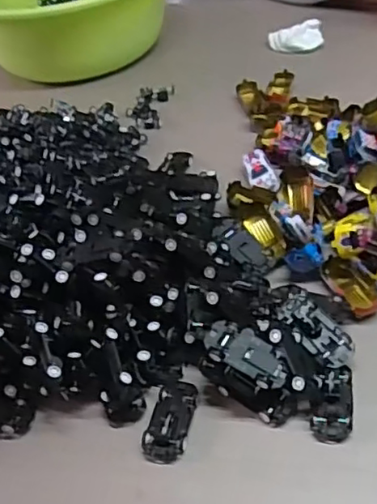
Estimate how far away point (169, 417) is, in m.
0.431
